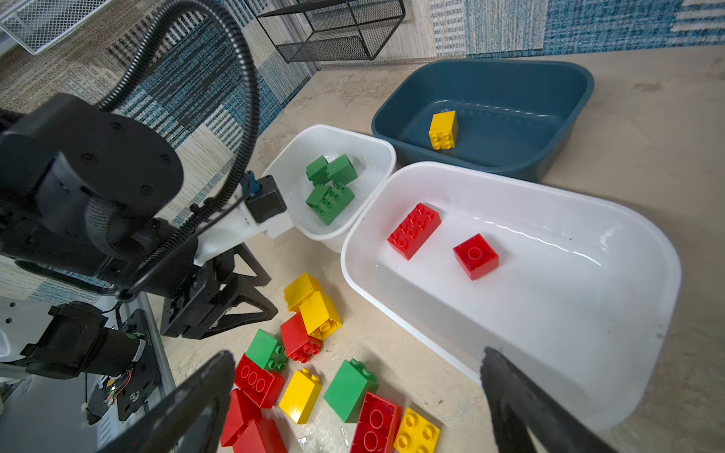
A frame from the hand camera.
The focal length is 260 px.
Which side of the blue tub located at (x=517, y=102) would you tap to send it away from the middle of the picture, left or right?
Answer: Left.
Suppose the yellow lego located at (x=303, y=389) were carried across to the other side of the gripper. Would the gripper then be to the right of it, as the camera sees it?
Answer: No.
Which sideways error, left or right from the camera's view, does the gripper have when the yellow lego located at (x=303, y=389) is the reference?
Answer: Right.
